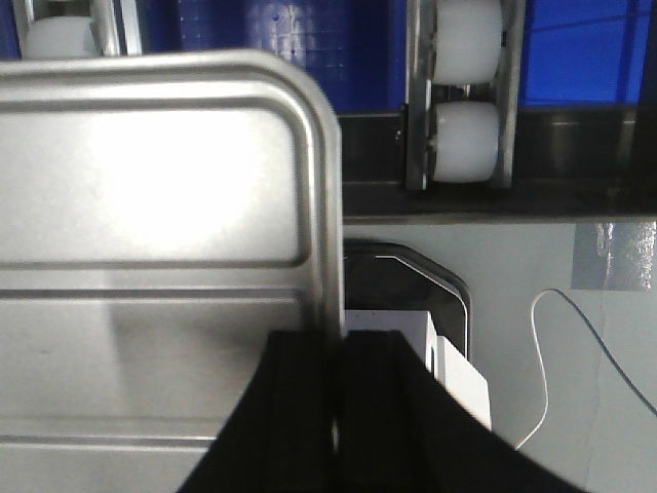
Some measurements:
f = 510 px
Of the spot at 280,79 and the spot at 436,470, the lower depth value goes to the spot at 436,470.
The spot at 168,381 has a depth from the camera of 12.7 cm.
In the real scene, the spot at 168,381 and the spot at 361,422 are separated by 6.2 cm, point to point.
